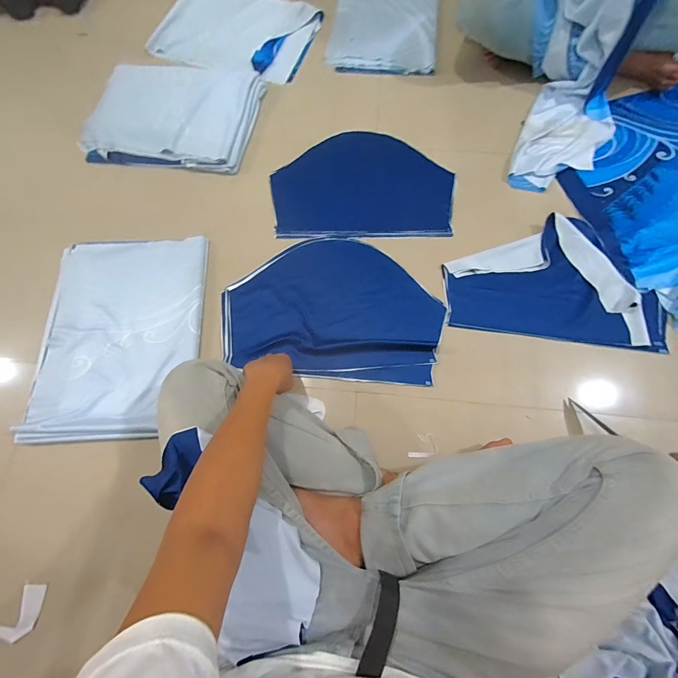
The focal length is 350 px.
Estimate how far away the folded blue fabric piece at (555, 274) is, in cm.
68.2
